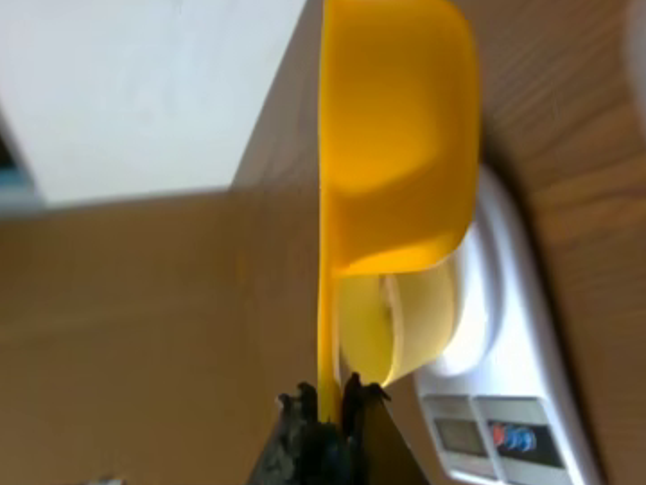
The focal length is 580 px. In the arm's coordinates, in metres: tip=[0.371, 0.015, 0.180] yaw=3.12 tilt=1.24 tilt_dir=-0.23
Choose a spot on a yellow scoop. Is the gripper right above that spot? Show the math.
Yellow scoop: at (399, 96)
Spot straight below the gripper: right of the image
Error right in the image ≈ -0.015 m
Error up in the image ≈ 0.055 m
Image right, in the arm's axes = (cos(yaw), sin(yaw)) = (cos(3.12), sin(3.12)) = (-1.000, 0.022)
Image up, in the arm's axes = (-sin(yaw), cos(yaw)) = (-0.022, -1.000)
Move = error right * image right + error up * image up = -0.015 * (-1.000, 0.022) + 0.055 * (-0.022, -1.000) = (0.014, -0.055) m
Target = tip + move = (0.371, 0.015) + (0.014, -0.055) = (0.385, -0.040) m
Distance to move = sqrt(0.014^2 + (-0.055)^2) = 0.057 m
Lined up (within 0.02 m)? 0.057 >= 0.02, so no
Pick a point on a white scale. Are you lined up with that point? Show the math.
White scale: at (503, 417)
Spot straight below the gripper: right of the image
Error right in the image ≈ -0.175 m
Error up in the image ≈ -0.133 m
Image right, in the arm's axes = (cos(yaw), sin(yaw)) = (cos(3.12), sin(3.12)) = (-1.000, 0.022)
Image up, in the arm's axes = (-sin(yaw), cos(yaw)) = (-0.022, -1.000)
Move = error right * image right + error up * image up = -0.175 * (-1.000, 0.022) + (-0.133) * (-0.022, -1.000) = (0.178, 0.129) m
Target = tip + move = (0.371, 0.015) + (0.178, 0.129) = (0.549, 0.144) m
Distance to move = sqrt(0.178^2 + 0.129^2) = 0.220 m
Lined up (within 0.02 m)? 0.220 >= 0.02, so no
